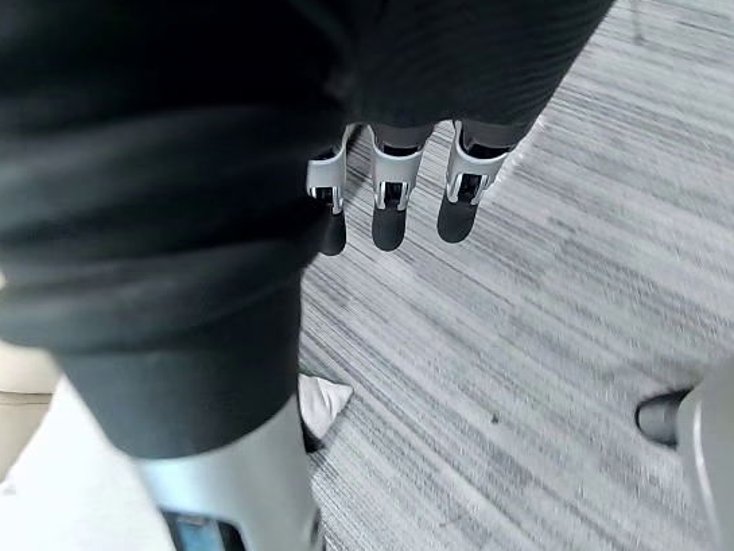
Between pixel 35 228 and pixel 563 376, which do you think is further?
pixel 563 376

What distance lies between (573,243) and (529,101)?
528mm

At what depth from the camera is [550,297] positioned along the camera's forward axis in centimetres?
56.0

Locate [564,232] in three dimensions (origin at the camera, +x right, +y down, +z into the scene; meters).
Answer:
(0.271, -0.059, 0.564)

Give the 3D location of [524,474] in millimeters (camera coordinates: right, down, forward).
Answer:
(206, 262, 536)

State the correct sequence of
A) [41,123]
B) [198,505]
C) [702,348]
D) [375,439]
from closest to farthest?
[41,123], [198,505], [702,348], [375,439]

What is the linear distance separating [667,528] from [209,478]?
60.4 cm

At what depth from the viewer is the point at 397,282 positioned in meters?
0.66

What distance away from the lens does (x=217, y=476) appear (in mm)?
61

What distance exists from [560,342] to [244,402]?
0.56 meters

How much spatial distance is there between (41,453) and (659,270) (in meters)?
0.79

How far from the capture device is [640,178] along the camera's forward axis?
53.6 centimetres

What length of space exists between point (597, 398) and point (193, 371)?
0.57m

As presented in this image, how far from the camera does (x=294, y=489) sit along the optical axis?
7.1cm

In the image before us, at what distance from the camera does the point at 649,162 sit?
1.754ft

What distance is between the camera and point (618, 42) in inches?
22.62

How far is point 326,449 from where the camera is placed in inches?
26.54

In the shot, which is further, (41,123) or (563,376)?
(563,376)

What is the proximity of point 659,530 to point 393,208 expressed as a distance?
545mm

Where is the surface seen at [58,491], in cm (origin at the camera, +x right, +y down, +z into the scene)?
(-37.5, 26.2, 48.4)

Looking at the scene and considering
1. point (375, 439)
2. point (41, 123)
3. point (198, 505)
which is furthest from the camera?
point (375, 439)

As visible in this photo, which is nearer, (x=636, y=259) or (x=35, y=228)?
(x=35, y=228)

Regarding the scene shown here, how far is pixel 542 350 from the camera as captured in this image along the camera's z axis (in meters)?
0.55
